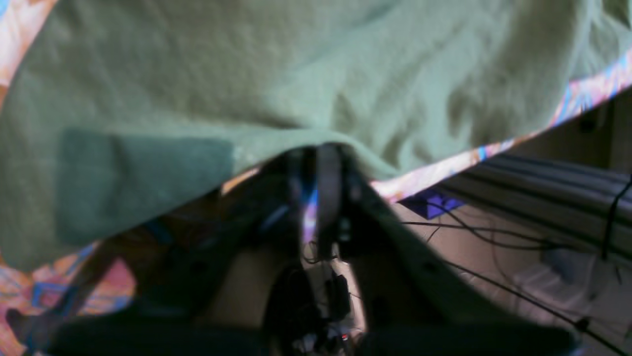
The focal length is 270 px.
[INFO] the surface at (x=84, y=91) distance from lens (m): 0.080
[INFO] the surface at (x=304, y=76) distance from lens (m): 0.103
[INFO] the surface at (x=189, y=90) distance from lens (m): 0.091
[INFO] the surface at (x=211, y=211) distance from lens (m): 0.102
